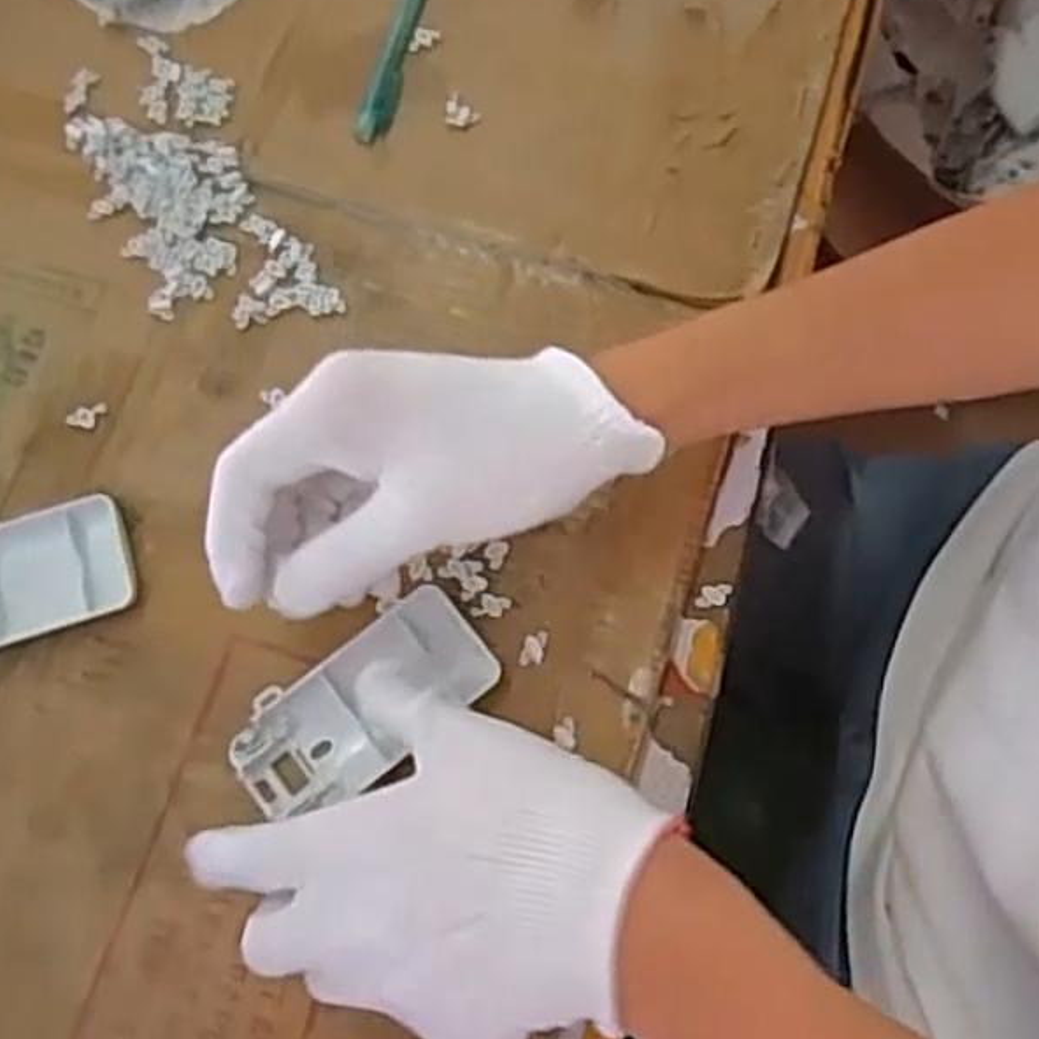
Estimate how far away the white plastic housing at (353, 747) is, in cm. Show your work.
Edges: (250, 799), (472, 625)
Real size ≈ 10.2 cm
Size in the image = √((472 − 250)² + (799 − 625)²) = 282 px
Focal length ≈ 1180 px
Depth = focal length × real size ÷ size in the image = 1180 × 10.2 ÷ 282 = 42.7 cm
